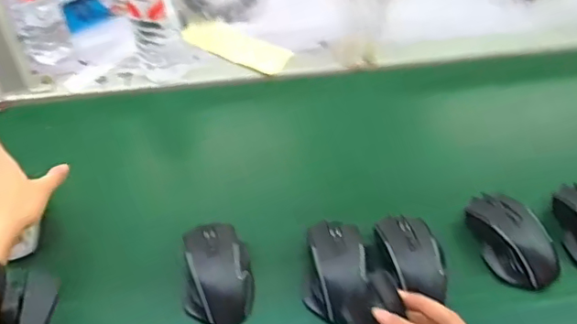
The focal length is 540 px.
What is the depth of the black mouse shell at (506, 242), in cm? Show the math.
Edges: (489, 194), (538, 291)
Real span: about 11.9 cm
Span in pixels = sqrt((538 - 489)^2 + (291 - 194)^2) = 109 px
Distance = focal length * real span / span in pixels = 540 * 11.9 / 109 = 59.0 cm
